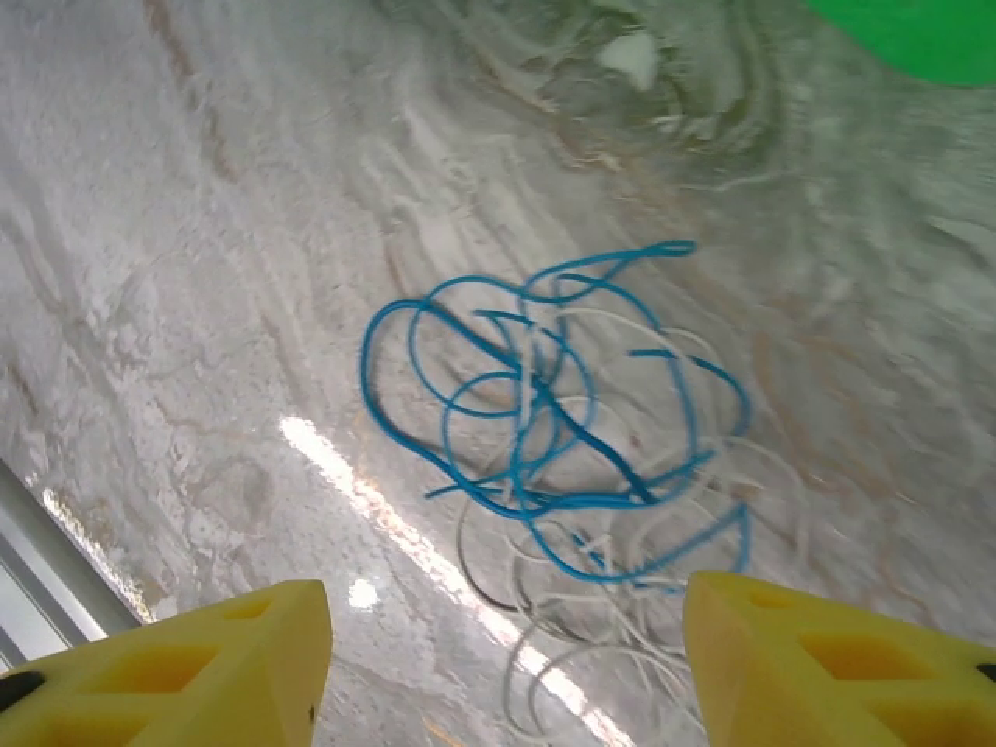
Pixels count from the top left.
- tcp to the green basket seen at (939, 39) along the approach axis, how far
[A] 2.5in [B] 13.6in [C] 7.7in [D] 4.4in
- [D] 4.4in
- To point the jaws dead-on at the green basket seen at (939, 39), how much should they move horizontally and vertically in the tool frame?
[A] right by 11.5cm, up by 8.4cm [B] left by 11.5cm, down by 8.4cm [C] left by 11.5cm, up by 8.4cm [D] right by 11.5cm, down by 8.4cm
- [A] right by 11.5cm, up by 8.4cm
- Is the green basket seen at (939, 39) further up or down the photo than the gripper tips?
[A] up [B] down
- [A] up
